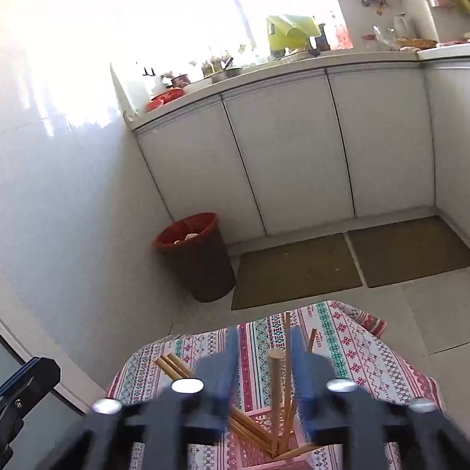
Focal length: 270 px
To fit around the red bin, the fingers should spread 0.23 m.
Lengthwise, the red bin comes in at around 0.37 m.
Of the pink basket and the red bin, the one in front from the camera's view is the pink basket.
